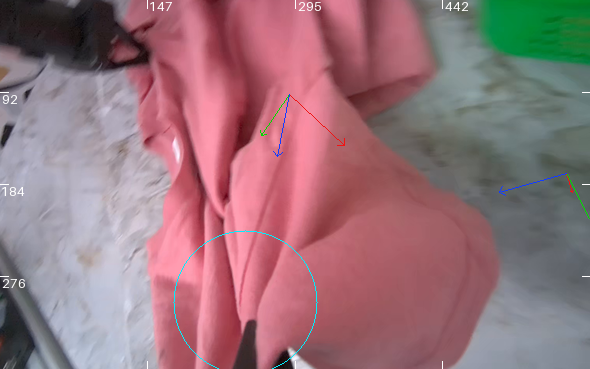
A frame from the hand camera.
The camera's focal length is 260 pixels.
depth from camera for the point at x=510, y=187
The point at x=510, y=187 lies at roughly 20.4 centimetres from the camera.

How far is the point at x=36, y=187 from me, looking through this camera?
From the lens, the point at x=36, y=187 is about 39.1 centimetres away.

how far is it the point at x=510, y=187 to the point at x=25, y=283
Between the point at x=510, y=187 and the point at x=25, y=283, the distance is 60.0 centimetres.

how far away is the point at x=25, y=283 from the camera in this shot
The point at x=25, y=283 sits 35.5 centimetres from the camera.

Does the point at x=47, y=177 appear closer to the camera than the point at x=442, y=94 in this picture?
nope

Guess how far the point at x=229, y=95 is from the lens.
The camera sees the point at x=229, y=95 at a depth of 24.4 centimetres.

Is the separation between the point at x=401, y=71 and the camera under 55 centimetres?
yep

